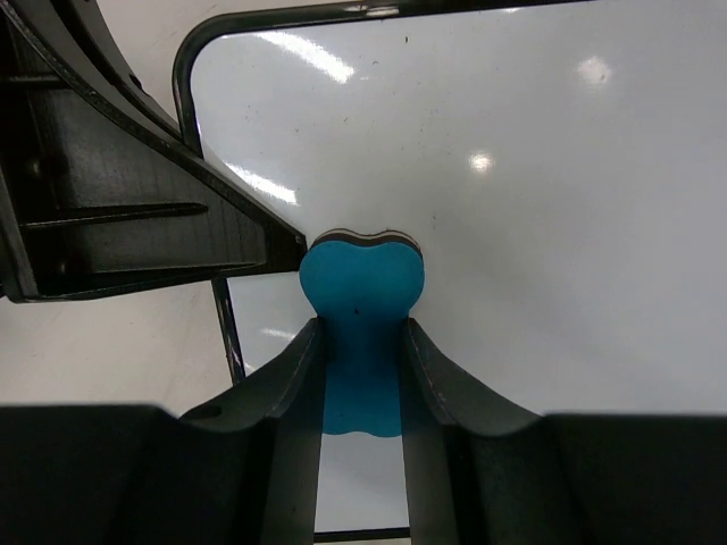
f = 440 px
The camera sees point (458,351) at a depth of 0.181 meters.
The scene depth at the blue bone-shaped eraser at (361,288) is 0.144 meters.
The distance between the lens and point (433,253) is 0.166 meters.
Of the two, point (298,417) and point (274,193), the one nearest the camera is point (298,417).
Of the two, point (499,312) and point (225,229), the one nearest the camera is point (225,229).
